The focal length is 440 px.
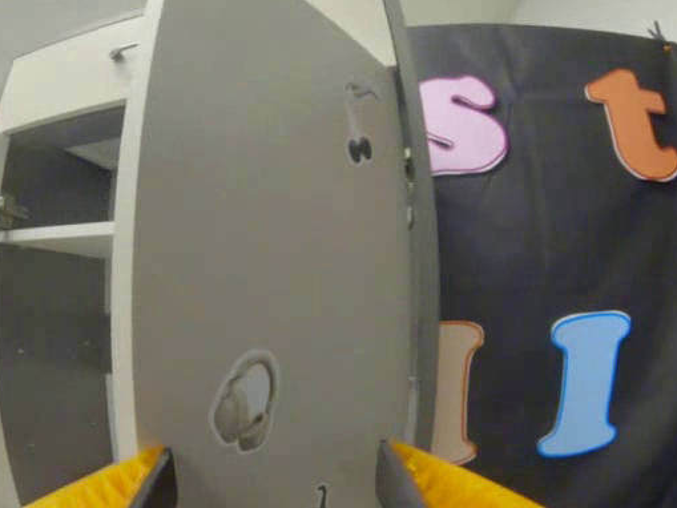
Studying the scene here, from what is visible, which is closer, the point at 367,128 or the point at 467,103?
the point at 367,128

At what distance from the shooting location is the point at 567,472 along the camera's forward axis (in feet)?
2.015

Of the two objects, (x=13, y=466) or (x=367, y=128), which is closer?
(x=367, y=128)

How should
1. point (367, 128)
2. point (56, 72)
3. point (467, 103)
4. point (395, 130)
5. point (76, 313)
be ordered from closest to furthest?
point (367, 128) < point (395, 130) < point (56, 72) < point (76, 313) < point (467, 103)

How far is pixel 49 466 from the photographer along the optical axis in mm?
454

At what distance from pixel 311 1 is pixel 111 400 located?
769mm

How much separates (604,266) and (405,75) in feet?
1.749

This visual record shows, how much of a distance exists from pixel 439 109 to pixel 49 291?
75.1 centimetres

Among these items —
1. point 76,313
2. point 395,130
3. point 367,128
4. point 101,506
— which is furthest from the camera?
point 76,313

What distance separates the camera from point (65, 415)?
1.696ft

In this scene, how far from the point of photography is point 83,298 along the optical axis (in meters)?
0.599

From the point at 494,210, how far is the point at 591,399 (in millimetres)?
415

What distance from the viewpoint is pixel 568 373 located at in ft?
2.104

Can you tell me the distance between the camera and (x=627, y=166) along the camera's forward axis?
2.114 feet

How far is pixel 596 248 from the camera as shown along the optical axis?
651 millimetres

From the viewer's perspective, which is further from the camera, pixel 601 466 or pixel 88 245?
pixel 601 466

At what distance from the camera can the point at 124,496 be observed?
9.2 cm

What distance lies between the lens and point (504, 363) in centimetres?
67.4

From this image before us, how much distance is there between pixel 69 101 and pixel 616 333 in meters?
0.902

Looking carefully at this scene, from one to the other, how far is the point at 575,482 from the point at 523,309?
1.303 ft

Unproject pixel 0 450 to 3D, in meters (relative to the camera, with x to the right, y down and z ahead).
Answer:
(-0.413, 0.280, 0.357)

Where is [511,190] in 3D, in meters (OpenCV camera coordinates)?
(0.305, -0.125, 0.700)

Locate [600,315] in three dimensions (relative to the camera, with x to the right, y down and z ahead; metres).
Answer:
(0.459, 0.112, 0.638)
